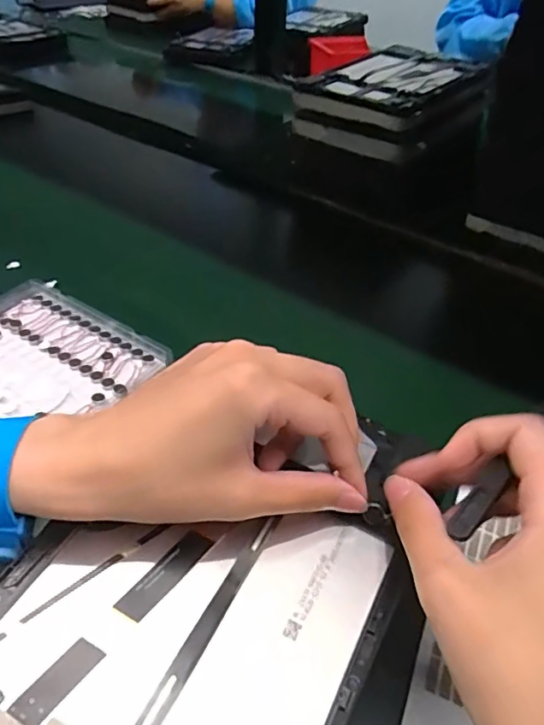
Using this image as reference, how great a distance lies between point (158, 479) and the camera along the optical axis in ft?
0.74

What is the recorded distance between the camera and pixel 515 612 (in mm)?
183

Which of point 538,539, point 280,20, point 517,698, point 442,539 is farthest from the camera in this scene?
point 280,20

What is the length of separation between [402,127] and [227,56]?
69.0 cm

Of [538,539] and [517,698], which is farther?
[538,539]

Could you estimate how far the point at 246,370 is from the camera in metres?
0.22

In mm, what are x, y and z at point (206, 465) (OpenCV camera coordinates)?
(-27, 43, 228)

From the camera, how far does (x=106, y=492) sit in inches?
9.02

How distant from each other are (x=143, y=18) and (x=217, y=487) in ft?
4.60

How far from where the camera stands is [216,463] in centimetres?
22.9

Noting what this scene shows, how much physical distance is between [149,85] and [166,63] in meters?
0.09

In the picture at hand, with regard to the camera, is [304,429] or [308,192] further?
[308,192]

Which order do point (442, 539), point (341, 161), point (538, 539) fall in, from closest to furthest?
point (538, 539)
point (442, 539)
point (341, 161)

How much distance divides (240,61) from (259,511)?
3.673 ft

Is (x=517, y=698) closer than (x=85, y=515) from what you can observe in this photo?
Yes

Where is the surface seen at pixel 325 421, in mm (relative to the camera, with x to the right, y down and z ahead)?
(23, 26, 238)

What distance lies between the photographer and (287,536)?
0.888 feet

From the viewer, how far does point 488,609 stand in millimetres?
187

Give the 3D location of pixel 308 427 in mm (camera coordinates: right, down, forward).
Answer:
(16, 28, 235)

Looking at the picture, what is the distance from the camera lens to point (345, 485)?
9.81 inches

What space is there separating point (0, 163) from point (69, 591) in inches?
29.98

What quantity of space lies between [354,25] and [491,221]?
758mm

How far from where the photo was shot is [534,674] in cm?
17.2
